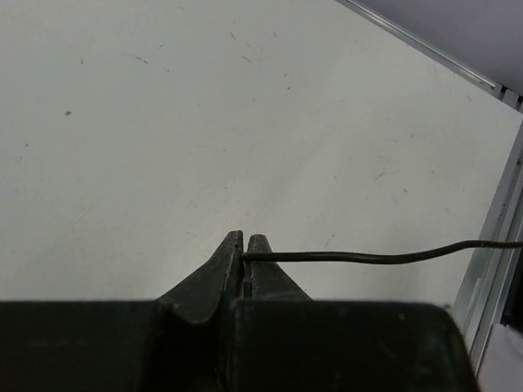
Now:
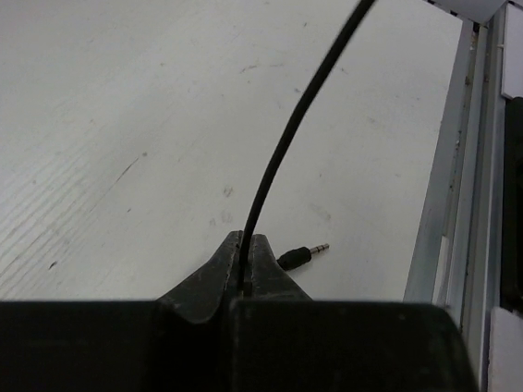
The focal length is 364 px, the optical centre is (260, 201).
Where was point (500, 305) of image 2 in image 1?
[500, 322]
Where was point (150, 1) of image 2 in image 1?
[325, 127]
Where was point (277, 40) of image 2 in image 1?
[395, 150]
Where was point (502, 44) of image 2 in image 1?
out of view
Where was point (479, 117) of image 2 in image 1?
[519, 194]
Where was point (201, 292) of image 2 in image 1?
on the gripper
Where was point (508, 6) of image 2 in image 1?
out of view
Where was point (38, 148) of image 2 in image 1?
[290, 231]
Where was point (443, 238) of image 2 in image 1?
[478, 278]
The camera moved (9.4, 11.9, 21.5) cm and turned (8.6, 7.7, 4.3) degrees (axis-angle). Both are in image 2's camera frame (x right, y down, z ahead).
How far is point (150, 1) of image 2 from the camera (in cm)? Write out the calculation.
In image 1: (325, 127)
Lens distortion: small
Without the rotation = (325, 127) rotated by (-8.6, -7.7, -4.3) degrees = (271, 181)
Disparity in y = 181 - 1 = 180 px
Pixels from centre = 181 - 201 = -20 px
Depth = (focal length · move down - pixels from centre · move ahead) / disparity = (364 · 11.9 - (-20) · 21.5) / 180 = (4331.6 - (-430)) / 180 = 4761.6 / 180 = 26.5 cm
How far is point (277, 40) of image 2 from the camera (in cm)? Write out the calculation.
In image 1: (395, 150)
Lens distortion: small
Without the rotation = (395, 150) rotated by (-8.6, -7.7, -4.3) degrees = (339, 198)
Disparity in y = 198 - 40 = 158 px
Pixels from centre = 198 - 201 = -3 px
Depth = (focal length · move down - pixels from centre · move ahead) / disparity = (364 · 11.9 - (-3) · 21.5) / 158 = (4331.6 - (-64.5)) / 158 = 4396.1 / 158 = 27.8 cm
